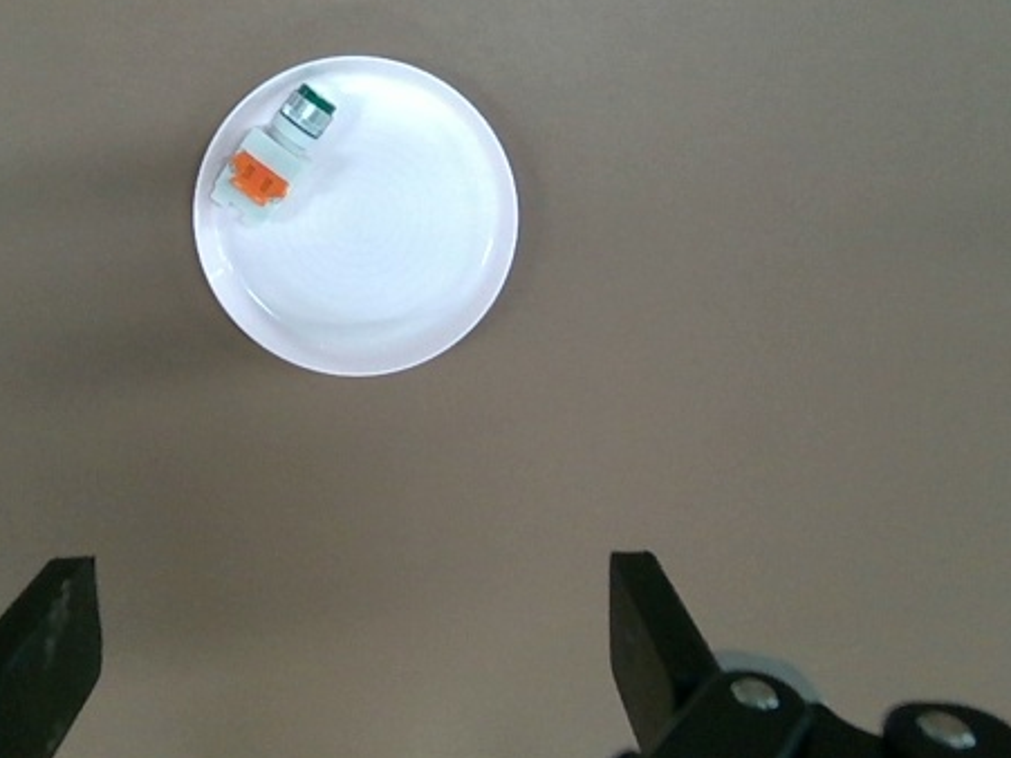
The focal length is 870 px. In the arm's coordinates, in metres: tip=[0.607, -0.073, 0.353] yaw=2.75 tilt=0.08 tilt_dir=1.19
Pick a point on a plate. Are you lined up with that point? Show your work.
Plate: pixel (384, 256)
Where the gripper would land: (385, 241)
Gap right in the picture ≈ -0.001 m
Gap up in the picture ≈ -0.009 m
Picture right, in the arm's axes = (cos(yaw), sin(yaw)) = (cos(2.75), sin(2.75)) = (-0.924, 0.382)
Picture up, in the arm's axes = (-sin(yaw), cos(yaw)) = (-0.382, -0.924)
Move = gap right · picture right + gap up · picture up = -0.001 · (-0.924, 0.382) + (-0.009) · (-0.382, -0.924) = (0.004, 0.008) m
New position = tip + move = (0.607, -0.073) + (0.004, 0.008) = (0.611, -0.065) m
Length of the move = √(0.004² + 0.008²) = 0.009 m
Lined up (within 0.02 m)? 0.009 < 0.02, so yes
